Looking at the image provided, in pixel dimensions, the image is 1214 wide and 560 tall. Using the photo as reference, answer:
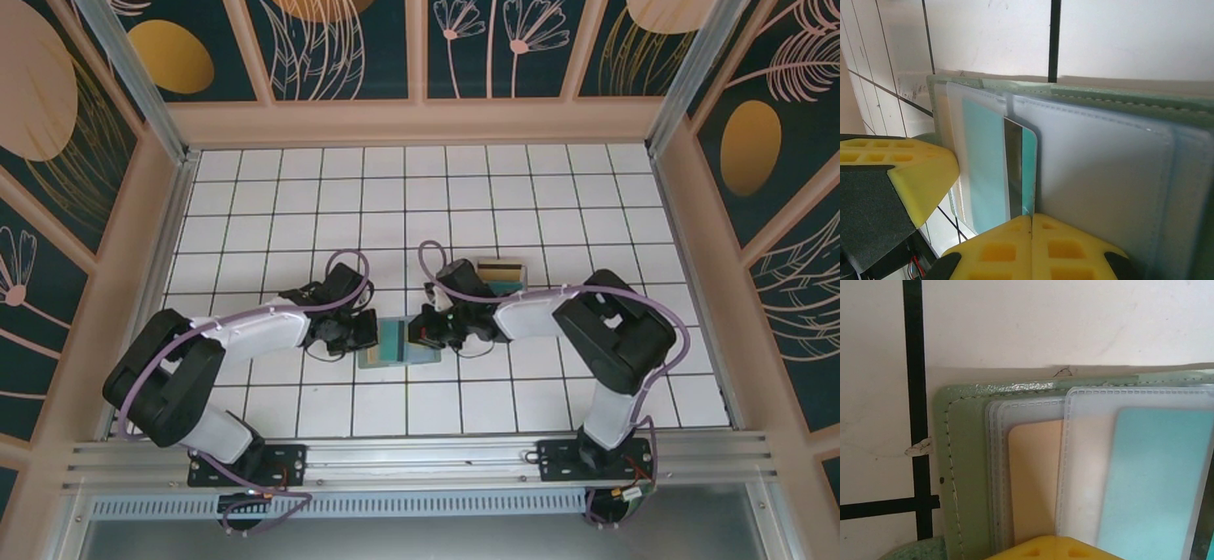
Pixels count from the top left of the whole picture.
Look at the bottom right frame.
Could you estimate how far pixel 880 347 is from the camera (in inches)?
2.88

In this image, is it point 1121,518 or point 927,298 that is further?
point 1121,518

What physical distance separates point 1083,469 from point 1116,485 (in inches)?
0.52

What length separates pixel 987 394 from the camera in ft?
0.268

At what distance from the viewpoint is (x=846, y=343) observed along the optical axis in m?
0.071

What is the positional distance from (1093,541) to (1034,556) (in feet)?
0.087

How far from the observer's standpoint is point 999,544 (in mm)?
88

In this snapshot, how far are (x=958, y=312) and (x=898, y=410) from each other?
0.027 metres

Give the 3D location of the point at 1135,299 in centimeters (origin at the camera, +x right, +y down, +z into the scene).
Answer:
(3.1, -3.4, 9.0)

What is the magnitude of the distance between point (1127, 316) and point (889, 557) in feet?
0.299

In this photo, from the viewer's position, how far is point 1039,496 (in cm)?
8.7

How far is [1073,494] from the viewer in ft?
0.296

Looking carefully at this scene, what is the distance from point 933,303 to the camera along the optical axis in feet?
0.245

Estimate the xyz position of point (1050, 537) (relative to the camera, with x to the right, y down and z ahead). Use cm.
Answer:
(0.7, 3.2, 8.7)

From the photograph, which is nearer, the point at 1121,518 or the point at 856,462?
the point at 856,462

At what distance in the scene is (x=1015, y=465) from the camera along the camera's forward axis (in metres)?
0.082

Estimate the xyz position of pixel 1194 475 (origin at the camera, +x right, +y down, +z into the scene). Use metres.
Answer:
(0.055, 0.018, 0.102)

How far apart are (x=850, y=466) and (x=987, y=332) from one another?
45 mm

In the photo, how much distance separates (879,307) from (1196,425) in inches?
3.61

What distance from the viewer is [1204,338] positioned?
0.100 meters
